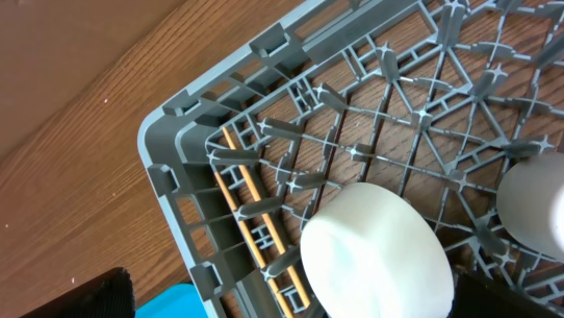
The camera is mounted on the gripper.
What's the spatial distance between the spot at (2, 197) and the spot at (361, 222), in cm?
Looks like 58.0 centimeters.

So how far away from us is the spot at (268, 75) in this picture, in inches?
Roughly 12.3 inches from the viewpoint.

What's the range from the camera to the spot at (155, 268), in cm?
Close to 41.9 centimeters.

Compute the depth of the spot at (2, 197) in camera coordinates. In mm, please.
About 533 millimeters.

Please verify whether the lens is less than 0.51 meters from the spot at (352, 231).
yes

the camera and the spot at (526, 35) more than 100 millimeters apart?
yes

